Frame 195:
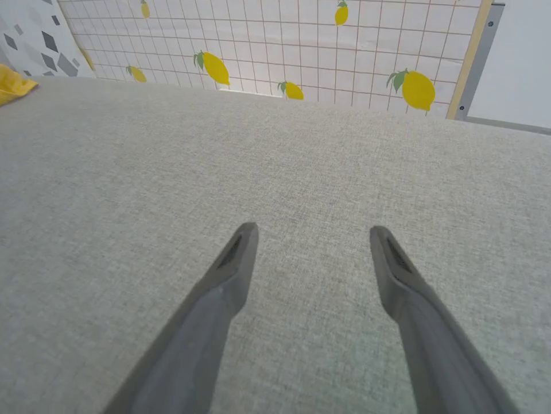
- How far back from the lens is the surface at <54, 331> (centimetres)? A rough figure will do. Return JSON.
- {"value_cm": 12}
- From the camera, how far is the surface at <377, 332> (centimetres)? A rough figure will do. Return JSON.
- {"value_cm": 11}
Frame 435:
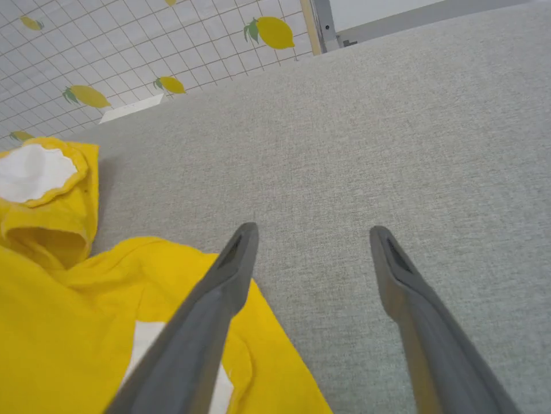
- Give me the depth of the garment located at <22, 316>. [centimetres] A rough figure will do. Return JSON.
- {"value_cm": 16}
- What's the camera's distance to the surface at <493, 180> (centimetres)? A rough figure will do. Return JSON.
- {"value_cm": 15}
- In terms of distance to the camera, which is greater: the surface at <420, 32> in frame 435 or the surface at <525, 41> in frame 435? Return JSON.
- {"value": "surface at <420, 32> in frame 435"}
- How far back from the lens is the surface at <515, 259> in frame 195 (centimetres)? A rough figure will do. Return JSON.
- {"value_cm": 12}
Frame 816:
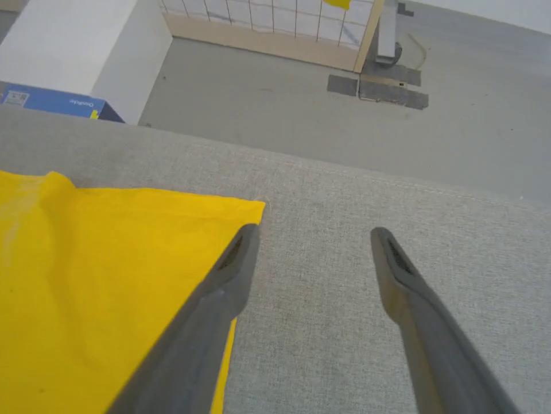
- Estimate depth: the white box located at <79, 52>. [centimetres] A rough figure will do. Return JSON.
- {"value_cm": 54}
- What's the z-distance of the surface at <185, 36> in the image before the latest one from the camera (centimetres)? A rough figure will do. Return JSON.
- {"value_cm": 74}
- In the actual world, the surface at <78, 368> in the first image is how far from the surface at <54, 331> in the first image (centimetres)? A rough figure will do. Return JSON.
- {"value_cm": 2}
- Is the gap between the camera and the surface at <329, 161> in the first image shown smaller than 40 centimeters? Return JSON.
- {"value": true}
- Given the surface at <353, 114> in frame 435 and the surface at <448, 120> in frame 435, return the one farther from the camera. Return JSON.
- {"value": "surface at <353, 114> in frame 435"}
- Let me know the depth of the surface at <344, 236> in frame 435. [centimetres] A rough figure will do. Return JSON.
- {"value_cm": 16}
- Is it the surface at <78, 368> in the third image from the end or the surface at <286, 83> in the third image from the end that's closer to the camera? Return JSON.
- {"value": "surface at <78, 368> in the third image from the end"}
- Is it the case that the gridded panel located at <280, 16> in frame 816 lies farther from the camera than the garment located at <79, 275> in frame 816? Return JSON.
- {"value": true}
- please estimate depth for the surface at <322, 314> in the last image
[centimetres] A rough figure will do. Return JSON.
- {"value_cm": 19}
